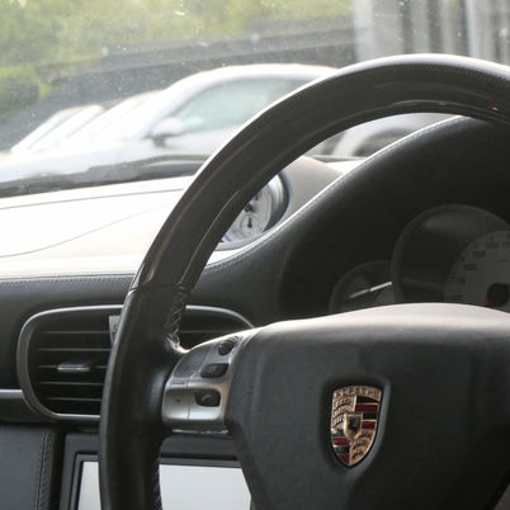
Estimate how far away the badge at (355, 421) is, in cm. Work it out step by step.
Edges: (359, 384), (347, 467)
True size ≈ 4.1 cm
Apparent size = √((359 − 347)² + (467 − 384)²) = 84 px
Focal length ≈ 2020 px
Depth = focal length × true size ÷ apparent size = 2020 × 4.1 ÷ 84 = 98.6 cm
